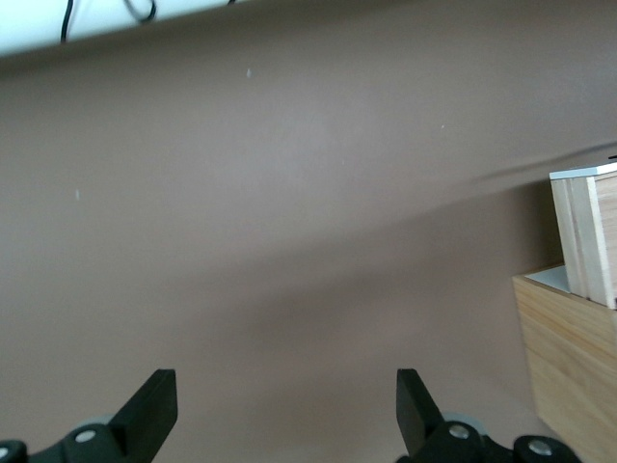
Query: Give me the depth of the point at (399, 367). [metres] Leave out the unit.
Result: 0.617
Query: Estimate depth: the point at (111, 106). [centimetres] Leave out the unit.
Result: 54.5
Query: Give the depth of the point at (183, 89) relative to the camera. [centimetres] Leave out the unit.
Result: 54.6
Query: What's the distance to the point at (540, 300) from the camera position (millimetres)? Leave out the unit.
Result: 549
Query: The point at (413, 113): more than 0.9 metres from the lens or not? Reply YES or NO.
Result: NO
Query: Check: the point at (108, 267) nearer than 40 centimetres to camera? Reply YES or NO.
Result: NO
